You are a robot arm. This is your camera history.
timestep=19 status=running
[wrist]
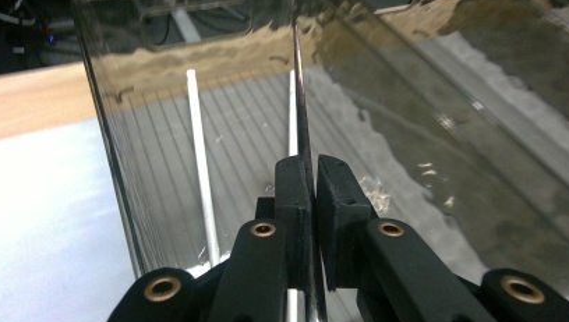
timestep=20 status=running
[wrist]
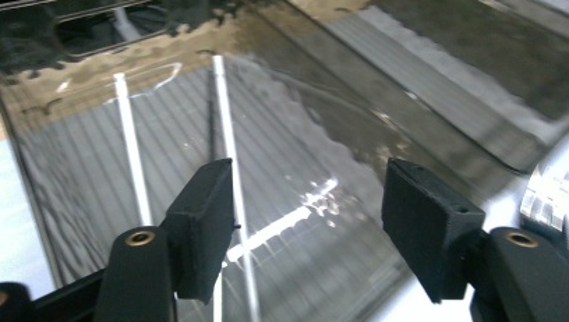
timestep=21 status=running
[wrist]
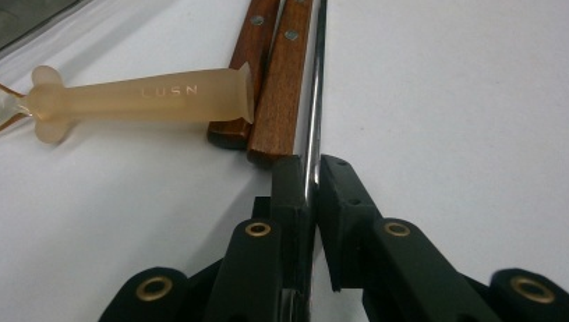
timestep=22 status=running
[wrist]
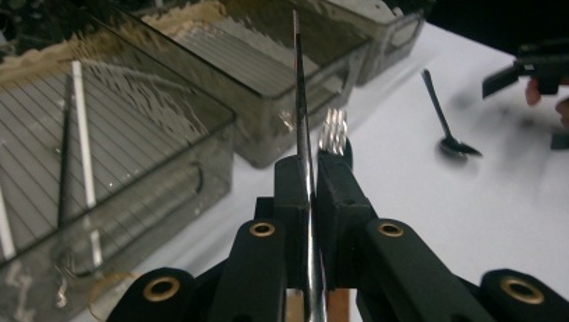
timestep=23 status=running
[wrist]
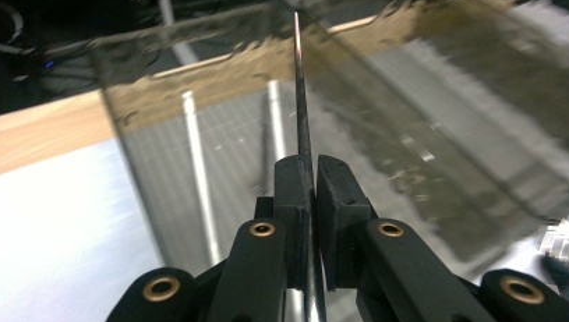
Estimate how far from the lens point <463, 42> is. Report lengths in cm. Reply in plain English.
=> The distance from the camera to point <463, 42> is 32.2 cm.
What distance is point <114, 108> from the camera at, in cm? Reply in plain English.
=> The z-distance from the camera to point <114, 108> is 26.6 cm.
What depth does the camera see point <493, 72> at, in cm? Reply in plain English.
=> The camera is separated from point <493, 72> by 30.4 cm.
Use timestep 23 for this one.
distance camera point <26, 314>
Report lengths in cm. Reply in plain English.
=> Relative to the camera, point <26, 314> sits at a depth of 18.3 cm.
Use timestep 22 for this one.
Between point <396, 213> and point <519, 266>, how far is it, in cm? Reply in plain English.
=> The real-world distance between point <519, 266> and point <396, 213> is approximately 10.0 cm.
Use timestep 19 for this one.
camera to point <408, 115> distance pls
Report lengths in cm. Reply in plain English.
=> Relative to the camera, point <408, 115> sits at a depth of 20.3 cm.
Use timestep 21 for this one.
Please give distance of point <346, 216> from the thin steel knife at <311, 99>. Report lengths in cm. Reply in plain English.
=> From point <346, 216> to the thin steel knife at <311, 99> it is 7.0 cm.
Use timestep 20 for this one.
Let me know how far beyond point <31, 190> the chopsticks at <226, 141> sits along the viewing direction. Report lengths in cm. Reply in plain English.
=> The chopsticks at <226, 141> sits deeper in the scene than point <31, 190>, by 11.6 cm.
